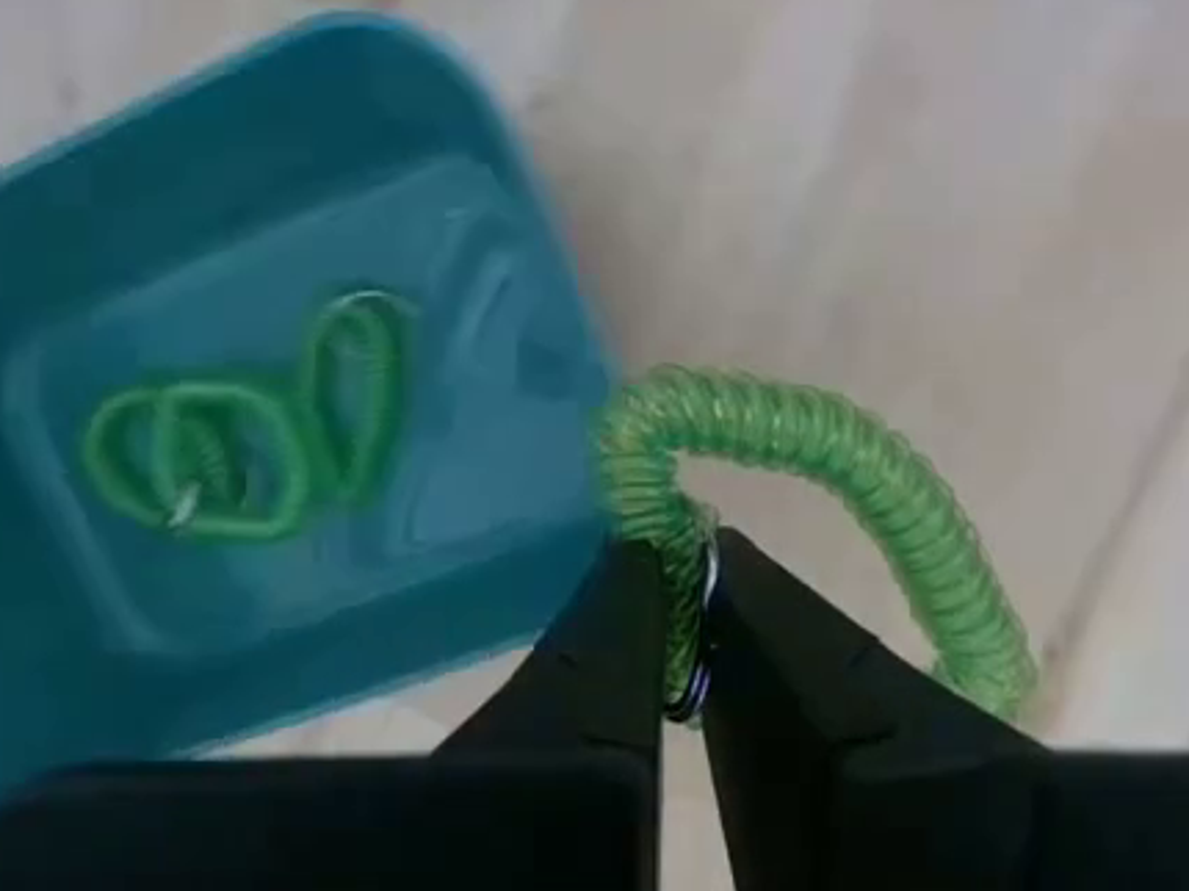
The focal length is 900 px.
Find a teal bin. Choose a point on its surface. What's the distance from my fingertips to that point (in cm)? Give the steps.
Where the fingertips would meet: pixel (668, 560), depth ~ 11.0 cm
Teal bin: pixel (26, 698), depth ~ 24.9 cm
Ahead = object depth - fingertip depth = 24.9 - 11.0 = 13.9 cm
Right of the fingertips ~ -16.7 cm
Down from the fingertips ~ 6.4 cm
Total distance = sqrt(ahead**2 + right**2 + down**2) = sqrt(13.9**2 + (-16.7)**2 + 6.4**2) = 22.7 cm
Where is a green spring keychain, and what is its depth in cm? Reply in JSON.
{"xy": [858, 469], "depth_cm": 9.3}
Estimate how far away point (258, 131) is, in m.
0.208
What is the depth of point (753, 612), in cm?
8.2
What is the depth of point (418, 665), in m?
0.235
